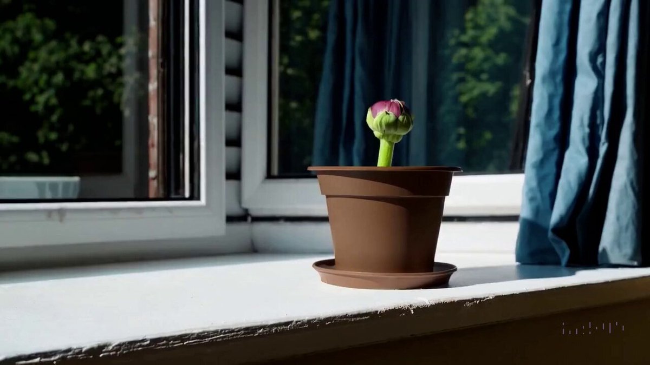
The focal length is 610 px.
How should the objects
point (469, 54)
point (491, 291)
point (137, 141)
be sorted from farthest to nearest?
point (469, 54)
point (137, 141)
point (491, 291)

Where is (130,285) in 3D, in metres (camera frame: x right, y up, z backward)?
(-0.24, -0.13, -0.77)

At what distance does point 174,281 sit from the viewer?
2.60 ft

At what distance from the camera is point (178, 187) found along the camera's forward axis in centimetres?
117

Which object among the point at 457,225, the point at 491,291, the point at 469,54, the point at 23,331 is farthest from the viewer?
the point at 469,54

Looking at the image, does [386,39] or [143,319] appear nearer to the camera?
[143,319]

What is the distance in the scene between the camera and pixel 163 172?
125 cm

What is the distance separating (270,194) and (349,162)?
317mm

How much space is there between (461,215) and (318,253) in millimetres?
274

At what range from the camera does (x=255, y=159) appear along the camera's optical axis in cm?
123

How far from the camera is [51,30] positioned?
3.84 m

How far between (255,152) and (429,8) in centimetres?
108

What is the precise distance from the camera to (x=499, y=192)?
1.07m

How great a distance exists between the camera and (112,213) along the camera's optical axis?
3.29 feet

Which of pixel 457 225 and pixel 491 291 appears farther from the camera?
pixel 457 225

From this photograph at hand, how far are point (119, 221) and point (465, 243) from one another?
60 cm

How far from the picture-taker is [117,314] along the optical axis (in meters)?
0.57

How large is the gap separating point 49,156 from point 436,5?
2303 mm

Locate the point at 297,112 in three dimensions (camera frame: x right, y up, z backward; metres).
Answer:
(-0.07, 0.17, -1.51)

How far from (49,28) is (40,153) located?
0.96m

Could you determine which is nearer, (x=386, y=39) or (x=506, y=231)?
(x=506, y=231)

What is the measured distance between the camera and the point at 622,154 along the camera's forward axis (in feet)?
2.84

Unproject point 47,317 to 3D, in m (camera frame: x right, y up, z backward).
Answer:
(-0.26, -0.12, -0.57)
